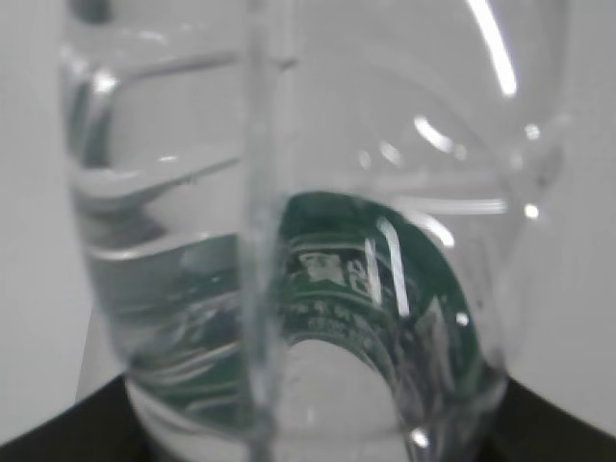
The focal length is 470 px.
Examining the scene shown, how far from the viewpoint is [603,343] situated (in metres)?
0.316

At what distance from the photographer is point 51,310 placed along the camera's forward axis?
340 millimetres

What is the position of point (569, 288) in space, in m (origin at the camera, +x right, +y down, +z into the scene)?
(0.174, 0.050, 0.320)

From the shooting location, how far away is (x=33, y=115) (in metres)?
0.313

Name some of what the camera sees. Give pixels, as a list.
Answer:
- bottle [289,193]

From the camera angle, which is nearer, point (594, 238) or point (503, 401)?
point (503, 401)

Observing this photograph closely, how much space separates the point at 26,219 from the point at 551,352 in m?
0.358

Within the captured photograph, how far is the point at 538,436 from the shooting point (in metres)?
0.063

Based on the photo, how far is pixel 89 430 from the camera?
0.065 m

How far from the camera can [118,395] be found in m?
0.075

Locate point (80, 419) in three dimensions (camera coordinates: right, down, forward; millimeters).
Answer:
(-33, 29, 68)

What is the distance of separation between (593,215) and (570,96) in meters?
0.084

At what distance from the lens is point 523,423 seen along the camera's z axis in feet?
0.218

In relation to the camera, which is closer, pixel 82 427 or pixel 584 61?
pixel 82 427

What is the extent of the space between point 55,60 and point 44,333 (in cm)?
19.3

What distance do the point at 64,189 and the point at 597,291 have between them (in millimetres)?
384

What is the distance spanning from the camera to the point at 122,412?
0.070 m

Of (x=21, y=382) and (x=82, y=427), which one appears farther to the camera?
(x=21, y=382)
